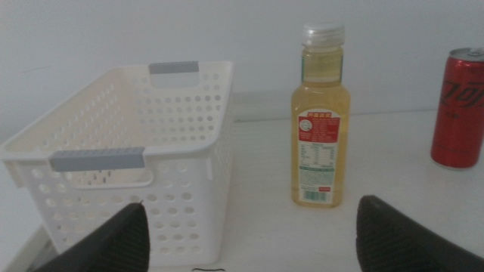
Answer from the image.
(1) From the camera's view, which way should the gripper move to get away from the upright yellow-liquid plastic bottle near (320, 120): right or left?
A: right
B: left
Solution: B: left
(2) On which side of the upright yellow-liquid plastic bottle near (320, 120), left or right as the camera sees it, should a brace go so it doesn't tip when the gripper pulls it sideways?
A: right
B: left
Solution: B: left
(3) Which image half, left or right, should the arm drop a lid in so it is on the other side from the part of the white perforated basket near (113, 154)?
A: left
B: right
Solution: B: right
